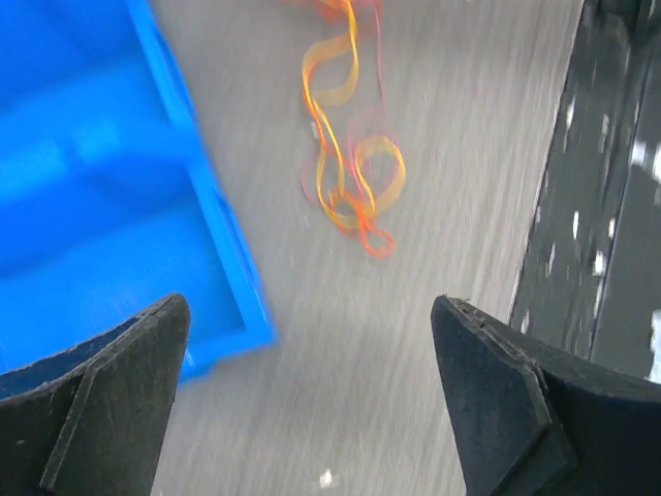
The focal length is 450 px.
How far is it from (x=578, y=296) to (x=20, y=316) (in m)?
0.453

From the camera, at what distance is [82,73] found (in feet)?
1.312

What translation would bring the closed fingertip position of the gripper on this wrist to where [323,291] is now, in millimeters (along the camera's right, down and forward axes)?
(-1, 16, 209)

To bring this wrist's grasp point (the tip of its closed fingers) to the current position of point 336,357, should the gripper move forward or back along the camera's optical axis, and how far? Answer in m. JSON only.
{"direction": "forward", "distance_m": 0.199}

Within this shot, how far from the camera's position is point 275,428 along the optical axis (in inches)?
13.43

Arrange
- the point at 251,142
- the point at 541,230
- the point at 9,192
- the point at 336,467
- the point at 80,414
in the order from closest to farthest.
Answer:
1. the point at 80,414
2. the point at 9,192
3. the point at 336,467
4. the point at 541,230
5. the point at 251,142

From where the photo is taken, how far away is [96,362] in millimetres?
86

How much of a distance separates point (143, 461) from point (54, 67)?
397mm

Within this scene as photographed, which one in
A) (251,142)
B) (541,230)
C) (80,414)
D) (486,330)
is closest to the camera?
(80,414)

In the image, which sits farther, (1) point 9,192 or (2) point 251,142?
(2) point 251,142

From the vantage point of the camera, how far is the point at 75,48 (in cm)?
37.2

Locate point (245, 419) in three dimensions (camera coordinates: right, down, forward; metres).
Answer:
(-0.066, 0.132, 0.344)

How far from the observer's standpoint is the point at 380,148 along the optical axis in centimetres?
37.7

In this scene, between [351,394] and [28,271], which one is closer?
[351,394]

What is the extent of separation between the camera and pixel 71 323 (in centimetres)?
36.5

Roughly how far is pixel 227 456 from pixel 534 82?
15.51 inches

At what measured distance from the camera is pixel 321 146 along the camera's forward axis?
381 millimetres

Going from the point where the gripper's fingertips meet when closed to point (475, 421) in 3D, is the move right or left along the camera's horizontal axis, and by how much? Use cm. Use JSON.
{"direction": "right", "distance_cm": 4.1}

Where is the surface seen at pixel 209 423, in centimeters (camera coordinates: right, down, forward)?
(-9.5, 13.6, 34.5)

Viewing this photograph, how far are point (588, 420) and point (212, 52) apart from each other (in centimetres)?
42.3

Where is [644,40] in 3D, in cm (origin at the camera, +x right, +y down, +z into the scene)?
(26.5, -17.5, 37.6)

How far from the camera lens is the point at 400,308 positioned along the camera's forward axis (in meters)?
0.351

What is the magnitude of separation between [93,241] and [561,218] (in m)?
0.386

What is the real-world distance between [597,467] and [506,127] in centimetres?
35.2

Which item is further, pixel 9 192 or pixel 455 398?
pixel 9 192

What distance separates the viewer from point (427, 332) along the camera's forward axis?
347mm

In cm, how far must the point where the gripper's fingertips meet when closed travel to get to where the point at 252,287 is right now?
16.7
